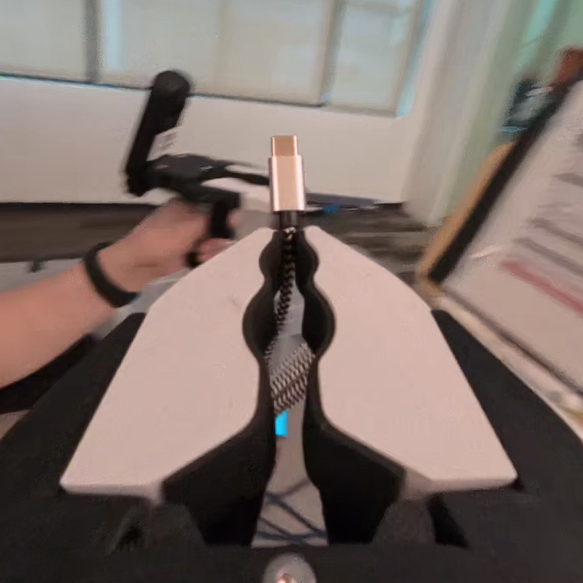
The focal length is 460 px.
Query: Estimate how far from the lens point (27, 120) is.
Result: That's 256 cm.
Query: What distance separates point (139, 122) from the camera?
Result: Point (139, 122) sits about 41 cm away.
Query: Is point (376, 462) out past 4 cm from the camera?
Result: Yes.
